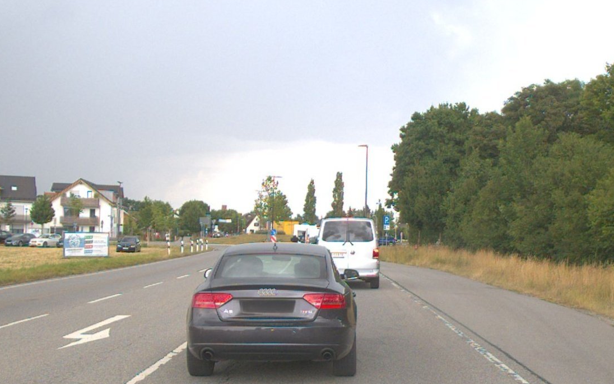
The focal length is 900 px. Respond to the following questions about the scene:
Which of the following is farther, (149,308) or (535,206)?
(535,206)

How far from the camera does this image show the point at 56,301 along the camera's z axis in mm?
21301

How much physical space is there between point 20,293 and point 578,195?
22872mm

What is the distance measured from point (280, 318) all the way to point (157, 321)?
7.78m

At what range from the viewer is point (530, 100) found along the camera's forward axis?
6799 cm

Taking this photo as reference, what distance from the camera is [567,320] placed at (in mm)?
17284

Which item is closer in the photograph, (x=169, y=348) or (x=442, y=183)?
(x=169, y=348)

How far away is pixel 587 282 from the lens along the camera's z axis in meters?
25.4

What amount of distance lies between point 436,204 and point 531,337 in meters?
54.5

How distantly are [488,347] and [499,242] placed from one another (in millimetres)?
36329

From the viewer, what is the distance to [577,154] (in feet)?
142

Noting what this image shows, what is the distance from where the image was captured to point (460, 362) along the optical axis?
10.8 m

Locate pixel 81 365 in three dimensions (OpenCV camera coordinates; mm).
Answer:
(-2631, 1934, 10662)

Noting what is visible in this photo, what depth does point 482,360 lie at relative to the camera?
36.3 ft

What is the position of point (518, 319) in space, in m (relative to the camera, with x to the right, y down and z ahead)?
(4.06, 2.33, 17.10)

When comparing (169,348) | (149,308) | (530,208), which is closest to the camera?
(169,348)

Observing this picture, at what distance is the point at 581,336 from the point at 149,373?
7537 millimetres

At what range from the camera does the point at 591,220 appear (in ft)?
113

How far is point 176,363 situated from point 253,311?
93.0 inches

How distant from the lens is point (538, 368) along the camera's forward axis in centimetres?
1037

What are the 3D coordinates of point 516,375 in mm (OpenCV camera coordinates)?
(2316, 1936, 9846)

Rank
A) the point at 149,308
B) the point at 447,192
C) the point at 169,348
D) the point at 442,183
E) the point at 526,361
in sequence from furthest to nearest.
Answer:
the point at 442,183 → the point at 447,192 → the point at 149,308 → the point at 169,348 → the point at 526,361

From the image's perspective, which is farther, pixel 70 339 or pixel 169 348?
pixel 70 339
